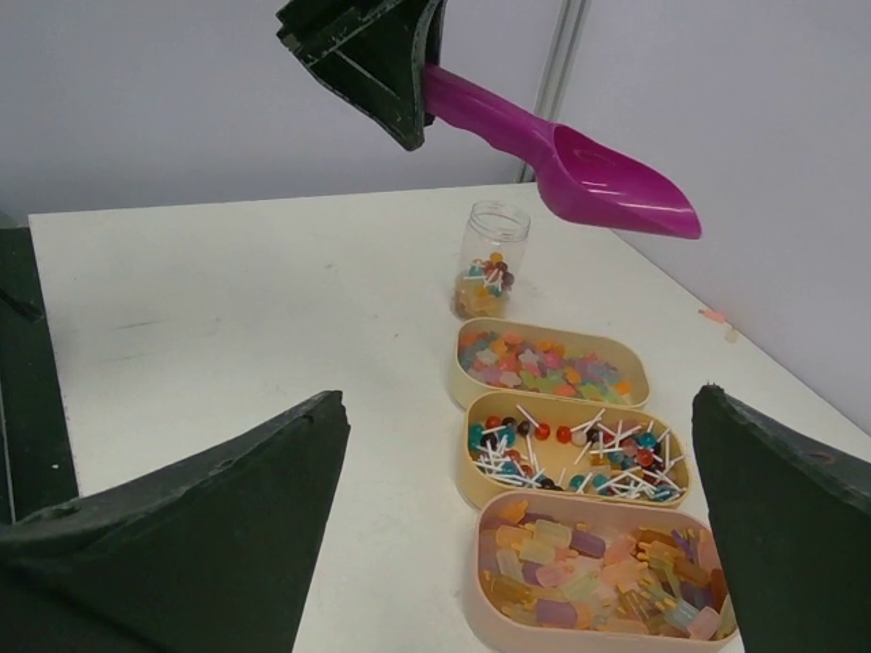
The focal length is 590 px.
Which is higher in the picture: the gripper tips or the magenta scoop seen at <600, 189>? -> The magenta scoop seen at <600, 189>.
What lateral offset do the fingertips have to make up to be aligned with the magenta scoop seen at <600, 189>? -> Right by 0.048 m.
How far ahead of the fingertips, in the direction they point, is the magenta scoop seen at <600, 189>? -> 0.211 m.
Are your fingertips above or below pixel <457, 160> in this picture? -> Below.
